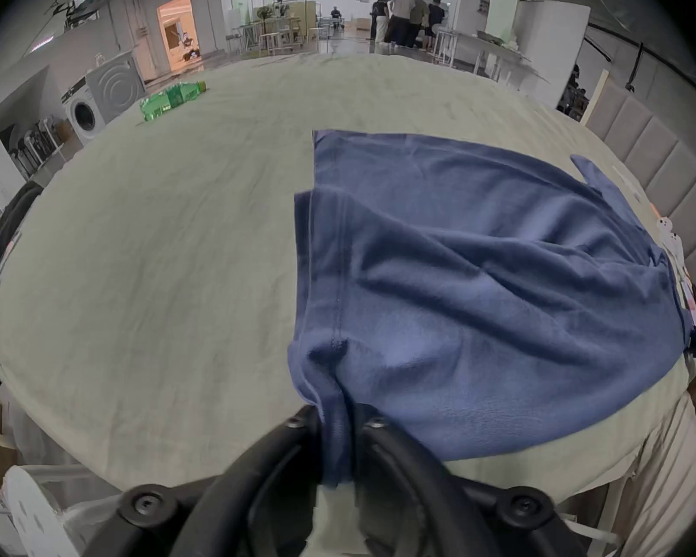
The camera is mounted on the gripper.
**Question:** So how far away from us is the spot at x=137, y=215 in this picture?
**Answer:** The camera is 17.6 centimeters from the spot at x=137, y=215.

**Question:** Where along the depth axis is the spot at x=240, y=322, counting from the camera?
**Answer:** It's 12.9 centimeters away.

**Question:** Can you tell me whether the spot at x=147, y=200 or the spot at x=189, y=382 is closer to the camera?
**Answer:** The nearer one is the spot at x=189, y=382.

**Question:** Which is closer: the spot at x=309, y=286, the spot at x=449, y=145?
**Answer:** The spot at x=309, y=286 is the nearer one.

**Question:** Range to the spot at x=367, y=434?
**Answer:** 7.5 centimeters, roughly.

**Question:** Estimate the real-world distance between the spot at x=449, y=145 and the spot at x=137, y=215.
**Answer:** That's roughly 33.1 centimeters.

